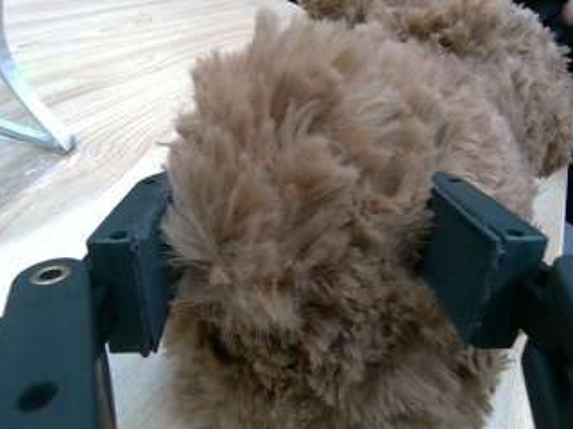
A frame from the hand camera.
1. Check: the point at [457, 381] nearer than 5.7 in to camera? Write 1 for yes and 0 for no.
1
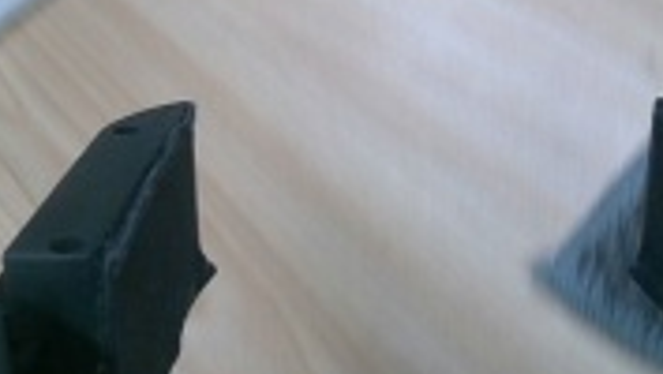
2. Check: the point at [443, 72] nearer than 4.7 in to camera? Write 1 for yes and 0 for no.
0
